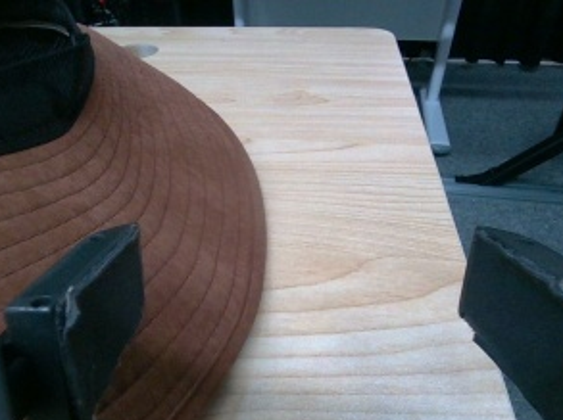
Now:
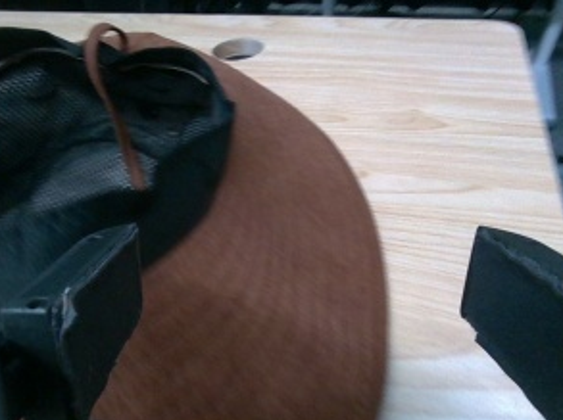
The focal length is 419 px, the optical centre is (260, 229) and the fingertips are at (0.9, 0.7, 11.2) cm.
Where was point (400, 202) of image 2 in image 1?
[283, 160]
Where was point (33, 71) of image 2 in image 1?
out of view
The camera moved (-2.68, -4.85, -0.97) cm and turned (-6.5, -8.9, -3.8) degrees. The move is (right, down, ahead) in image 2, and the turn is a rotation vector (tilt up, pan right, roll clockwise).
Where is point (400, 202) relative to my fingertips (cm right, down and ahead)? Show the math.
In image 1: (283, 160)
Lens distortion: small
With the camera's turn undone = (283, 160) rotated by (6.5, 8.9, 3.8) degrees = (357, 112)
Disparity in y = 112 − 202 = -90 px
Pixels from centre = 112 − 229 = -117 px
Depth = (focal length × move down − pixels from centre × move ahead) ÷ disparity = (419 × (-4.85) − (-117) × (-0.97)) ÷ (-90) = (-2032.15 − 113.49) ÷ (-90) = -2145.64 ÷ (-90) = 23.8 cm
Right of the camera = (x − centre x) × depth ÷ focal length = (400 − 260) × 23.8 ÷ 419 = 8.0 cm
Down from the camera = (y − centre y) × depth ÷ focal length = (202 − 229) × 23.8 ÷ 419 = -1.5 cm
From the fingertips = (right, down, depth) − fingertips = (8.0, -1.5, 23.8) − (0.9, 0.7, 11.2) = (7.1, -2.2, 12.6) cm
Is that point where the fingertips would close? no
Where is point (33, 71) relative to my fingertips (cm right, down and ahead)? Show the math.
In image 1: out of view, so can't triangulate
Estimated depth ≈ 24.0 cm
Right of the camera = (x − centre x) × depth ÷ focal length = (33 − 260) × 24.0 ÷ 419 = -13.0 cm
Down from the camera = (y − centre y) × depth ÷ focal length = (71 − 229) × 24.0 ÷ 419 = -9.1 cm
From the fingertips = (right, down, depth) − fingertips = (-13.0, -9.1, 24.0) − (0.9, 0.7, 11.2) = (-13.9, -9.8, 12.8) cm
Is that point where the fingertips would close? no
